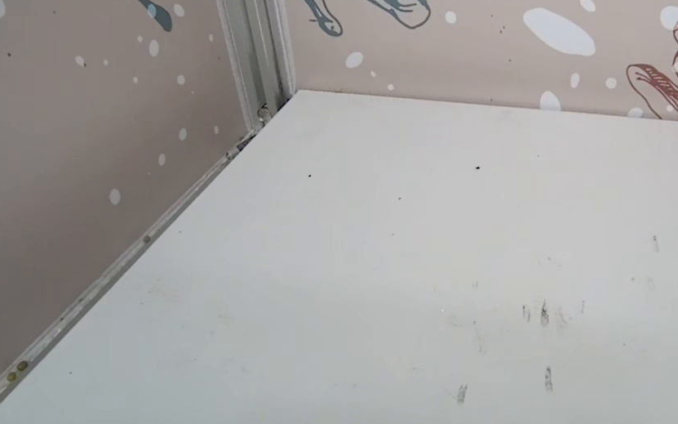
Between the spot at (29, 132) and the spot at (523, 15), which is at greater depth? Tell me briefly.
It's the spot at (523, 15).
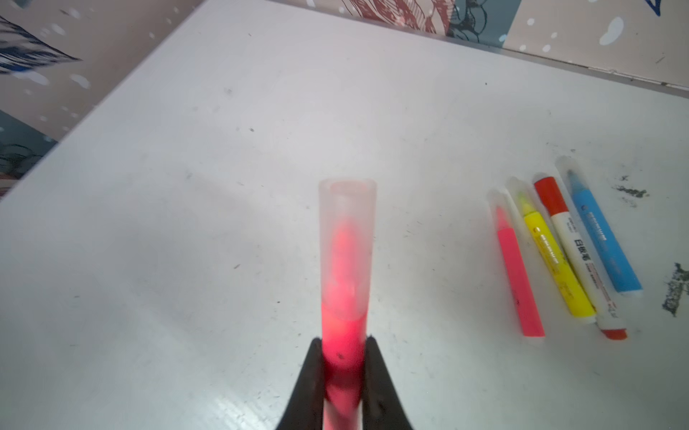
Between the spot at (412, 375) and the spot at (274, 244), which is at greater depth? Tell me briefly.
It's the spot at (274, 244).
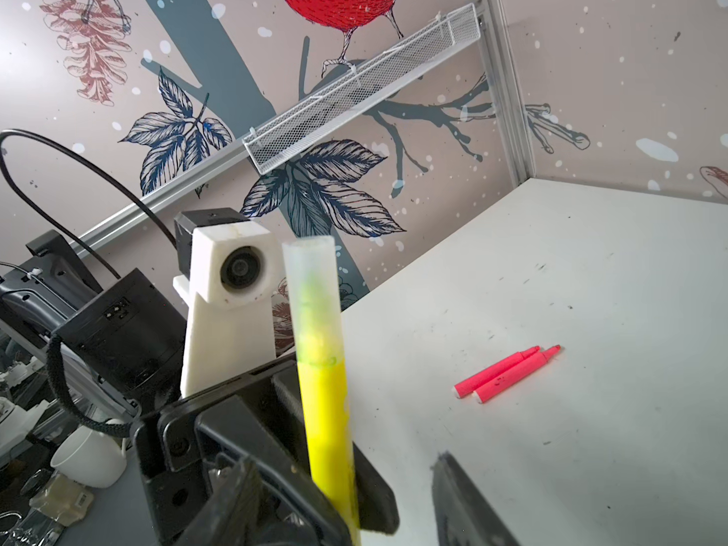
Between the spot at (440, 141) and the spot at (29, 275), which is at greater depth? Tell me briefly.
It's the spot at (440, 141).
